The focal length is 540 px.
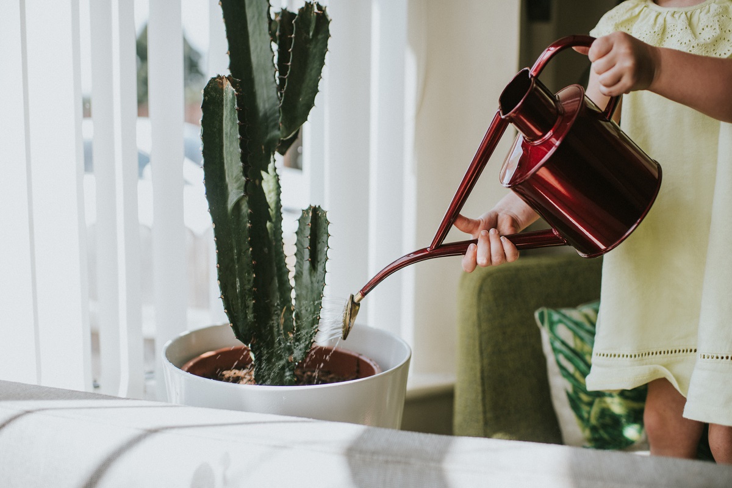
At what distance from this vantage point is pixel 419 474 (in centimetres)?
37

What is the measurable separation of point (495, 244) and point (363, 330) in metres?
0.27

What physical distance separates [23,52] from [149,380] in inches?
25.5

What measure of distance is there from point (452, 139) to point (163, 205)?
729 mm

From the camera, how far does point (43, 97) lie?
2.80 feet

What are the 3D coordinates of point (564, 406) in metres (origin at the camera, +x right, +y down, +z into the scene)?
(0.42, 0.35, 1.15)

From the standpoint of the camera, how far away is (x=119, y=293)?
1.00 metres

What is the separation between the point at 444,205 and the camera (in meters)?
1.38

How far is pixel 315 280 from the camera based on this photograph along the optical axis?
2.19 ft

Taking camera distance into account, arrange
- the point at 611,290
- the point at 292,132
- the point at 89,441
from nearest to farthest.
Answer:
the point at 89,441 → the point at 292,132 → the point at 611,290

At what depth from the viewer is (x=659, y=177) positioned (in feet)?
1.82

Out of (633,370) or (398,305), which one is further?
(398,305)

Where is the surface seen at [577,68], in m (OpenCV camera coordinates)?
(0.63, -0.52, 1.60)

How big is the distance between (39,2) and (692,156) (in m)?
0.99

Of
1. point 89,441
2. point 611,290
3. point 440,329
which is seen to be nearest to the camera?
point 89,441

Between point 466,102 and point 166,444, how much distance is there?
45.7 inches

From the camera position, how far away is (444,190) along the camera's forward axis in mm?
1378

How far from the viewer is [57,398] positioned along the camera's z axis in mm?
475

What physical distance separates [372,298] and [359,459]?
0.98 meters

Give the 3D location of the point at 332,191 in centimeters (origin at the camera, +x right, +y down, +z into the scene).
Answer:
(-8, -12, 123)

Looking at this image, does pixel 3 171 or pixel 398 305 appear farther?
pixel 398 305

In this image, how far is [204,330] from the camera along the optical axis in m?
0.76

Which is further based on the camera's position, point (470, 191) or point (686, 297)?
point (686, 297)
